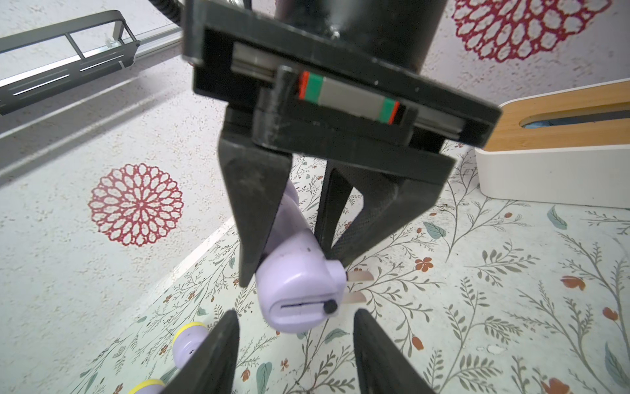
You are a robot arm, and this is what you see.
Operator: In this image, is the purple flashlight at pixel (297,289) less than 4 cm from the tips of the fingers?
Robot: yes
